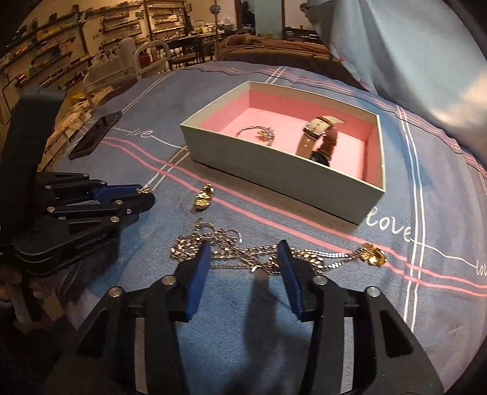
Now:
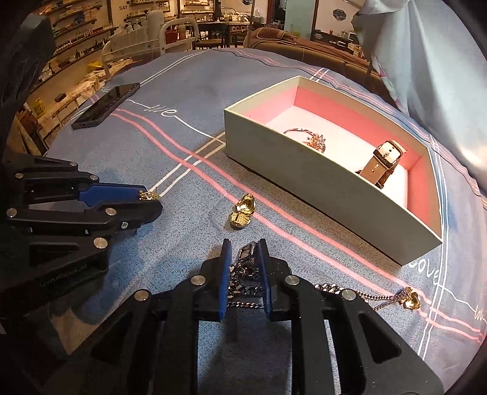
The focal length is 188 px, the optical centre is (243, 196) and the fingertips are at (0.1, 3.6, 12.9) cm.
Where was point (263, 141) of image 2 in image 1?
[214, 143]
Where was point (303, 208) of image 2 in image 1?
[253, 188]
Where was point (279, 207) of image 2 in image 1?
[232, 190]
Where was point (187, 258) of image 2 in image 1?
[164, 236]
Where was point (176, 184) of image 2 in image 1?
[156, 188]
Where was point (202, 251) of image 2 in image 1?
[175, 230]
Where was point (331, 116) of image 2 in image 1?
[285, 110]
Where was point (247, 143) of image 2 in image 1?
[201, 147]
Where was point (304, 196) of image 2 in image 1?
[252, 178]
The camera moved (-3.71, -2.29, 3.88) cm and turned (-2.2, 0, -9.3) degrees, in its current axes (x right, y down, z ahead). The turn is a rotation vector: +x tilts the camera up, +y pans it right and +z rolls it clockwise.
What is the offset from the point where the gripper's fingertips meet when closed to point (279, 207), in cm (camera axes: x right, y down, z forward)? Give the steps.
In image 1: (232, 190)
Lens distortion: small
With the camera's turn undone = (232, 190) rotated by (2.2, 0, 9.3) degrees = (234, 181)
Parallax in x = 234 - 279 = -45 px
Pixels from centre = 234 - 243 = -9 px
Depth = (focal length * move right - pixels from centre * move ahead) / parallax = (188 * (-3.71) - (-9) * 3.88) / (-45) = (-697.48 - (-34.92)) / (-45) = -662.56 / (-45) = 14.7 cm
Right of the camera = (x - centre x) * depth / focal length = (279 - 243) * 14.7 / 188 = 2.8 cm
Down from the camera = (y - centre y) * depth / focal length = (207 - 196) * 14.7 / 188 = 0.9 cm
Offset = (right, down, depth) - fingertips = (2.8, 0.9, 14.7) - (0.1, 3.6, 12.9) = (2.7, -2.7, 1.8) cm
Between the fingers? no
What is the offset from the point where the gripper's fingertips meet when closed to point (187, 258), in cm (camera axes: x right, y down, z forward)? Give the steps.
In image 1: (164, 236)
Lens distortion: small
With the camera's turn undone = (164, 236) rotated by (2.2, 0, 9.3) degrees = (160, 215)
Parallax in y = 215 - 258 = -43 px
Pixels from centre = 215 - 196 = 19 px
Depth = (focal length * move down - pixels from centre * move ahead) / parallax = (188 * (-2.29) - 19 * 3.88) / (-43) = (-430.52 - 73.72) / (-43) = -504.24 / (-43) = 11.7 cm
Right of the camera ≈ -3.8 cm
Down from the camera ≈ 4.1 cm
Offset = (right, down, depth) - fingertips = (-3.8, 4.1, 11.7) - (0.1, 3.6, 12.9) = (-3.9, 0.5, -1.2) cm
Between the fingers? maybe
